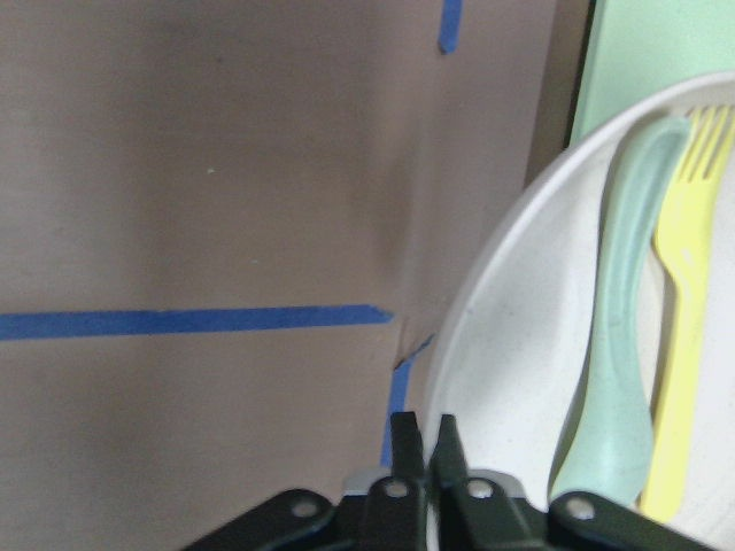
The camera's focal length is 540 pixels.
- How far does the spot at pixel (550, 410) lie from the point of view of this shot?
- about 19.1 centimetres
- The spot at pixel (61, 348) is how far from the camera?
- about 19.6 centimetres
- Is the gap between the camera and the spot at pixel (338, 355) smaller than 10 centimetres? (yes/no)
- no
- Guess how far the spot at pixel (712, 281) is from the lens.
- about 20.6 centimetres
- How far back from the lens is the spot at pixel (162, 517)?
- about 22.7 centimetres
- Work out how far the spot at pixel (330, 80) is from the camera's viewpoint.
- about 21.5 centimetres
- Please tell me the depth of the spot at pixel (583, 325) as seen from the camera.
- about 18.9 centimetres
